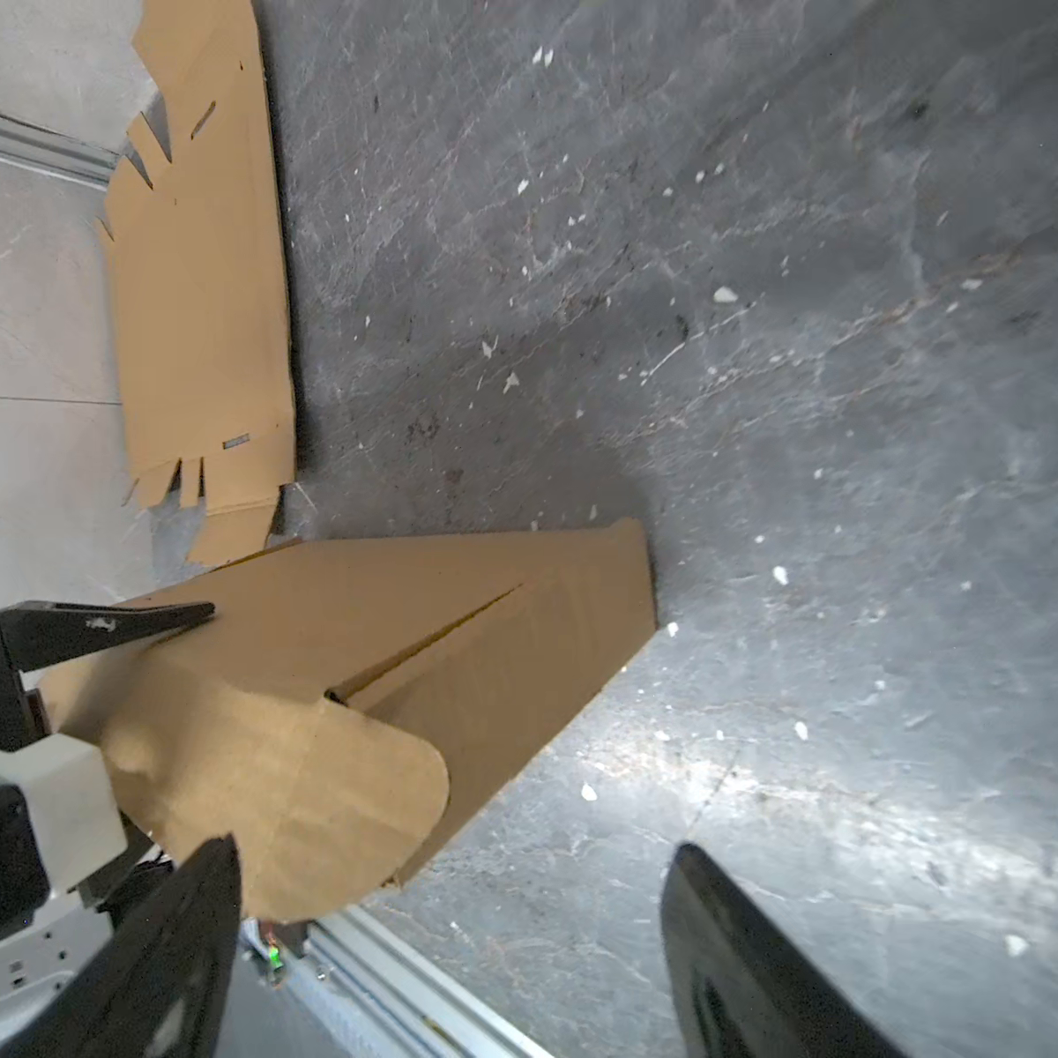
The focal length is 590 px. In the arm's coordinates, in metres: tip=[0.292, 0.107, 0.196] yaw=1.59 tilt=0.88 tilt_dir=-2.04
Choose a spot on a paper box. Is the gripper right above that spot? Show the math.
Paper box: pixel (325, 725)
Where the gripper would land: (805, 635)
Offset right in the picture ≈ -0.052 m
Offset up in the picture ≈ 0.004 m
Picture right, in the arm's axes = (cos(yaw), sin(yaw)) = (cos(1.59), sin(1.59)) = (-0.019, 1.000)
Picture up, in the arm's axes = (-sin(yaw), cos(yaw)) = (-1.000, -0.019)
Move = offset right × picture right + offset up × picture up = -0.052 × (-0.019, 1.000) + 0.004 × (-1.000, -0.019) = (-0.003, -0.052) m
Target = tip + move = (0.292, 0.107) + (-0.003, -0.052) = (0.289, 0.055) m
Length of the move = √((-0.003)² + (-0.052)²) = 0.052 m
Lined up (within 0.02 m)? 0.052 ≥ 0.02, so no
